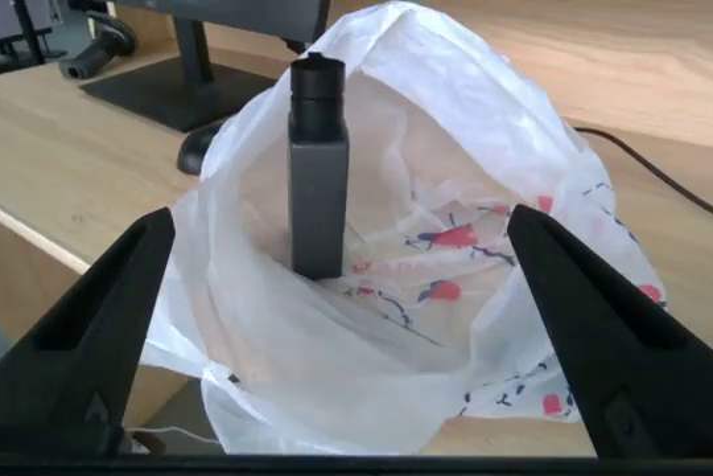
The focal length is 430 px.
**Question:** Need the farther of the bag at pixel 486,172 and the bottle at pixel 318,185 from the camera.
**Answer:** The bag.

